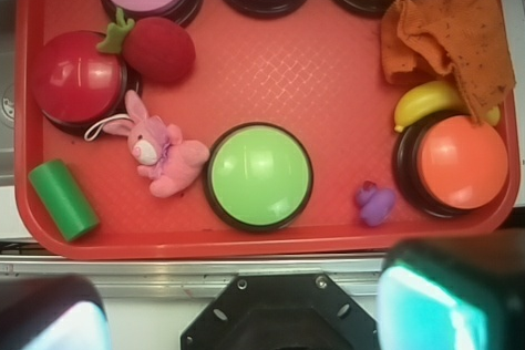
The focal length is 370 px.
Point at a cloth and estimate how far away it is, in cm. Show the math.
Location: (454, 33)
Edges: (383, 64), (506, 41)
Apparent size = sqrt((506 - 383)**2 + (64 - 41)**2) = 125 px
Actual size ~ 9.5 cm
Distance from the camera = focal length * actual size / apparent size = 370 * 9.5 / 125 = 28.1 cm
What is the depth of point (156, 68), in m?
0.284
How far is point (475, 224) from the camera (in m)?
0.291
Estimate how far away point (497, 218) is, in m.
0.289
